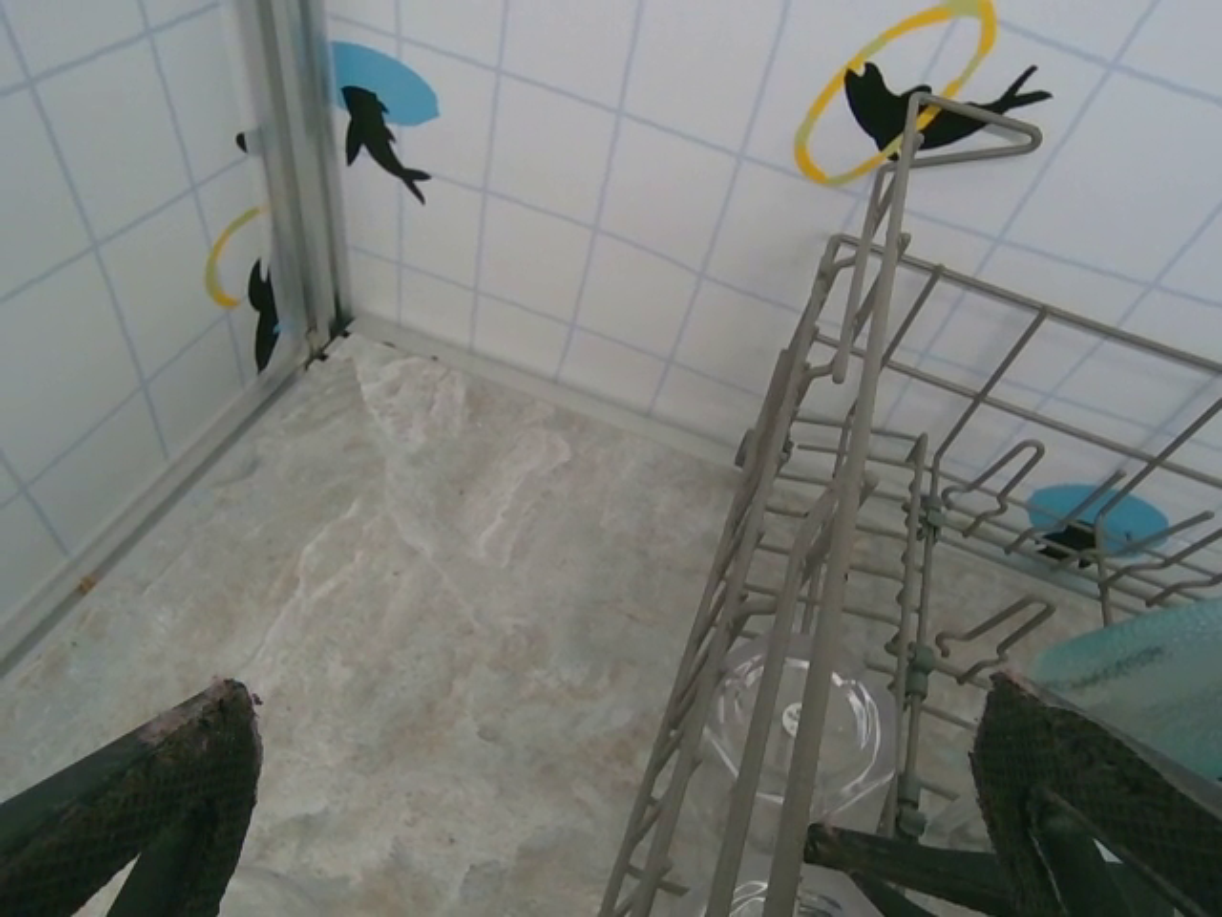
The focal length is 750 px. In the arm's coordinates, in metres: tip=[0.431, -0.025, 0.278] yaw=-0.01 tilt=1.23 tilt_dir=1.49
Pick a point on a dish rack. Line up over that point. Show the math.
Dish rack: at (850, 507)
Spot straight below the gripper: below the picture
Gap right in the picture ≈ 0.062 m
Gap up in the picture ≈ 0.072 m
Picture right, in the arm's axes = (cos(yaw), sin(yaw)) = (cos(-0.01), sin(-0.01)) = (1.000, -0.010)
Picture up, in the arm's axes = (-sin(yaw), cos(yaw)) = (0.010, 1.000)
Move = gap right × picture right + gap up × picture up = 0.062 × (1.000, -0.010) + 0.072 × (0.010, 1.000) = (0.063, 0.071) m
Goal = tip + move = (0.431, -0.025) + (0.063, 0.071) = (0.494, 0.046) m
Length of the move = √(0.063² + 0.071²) = 0.095 m
Lined up before the move (within 0.02 m)? 0.095 ≥ 0.02, so no
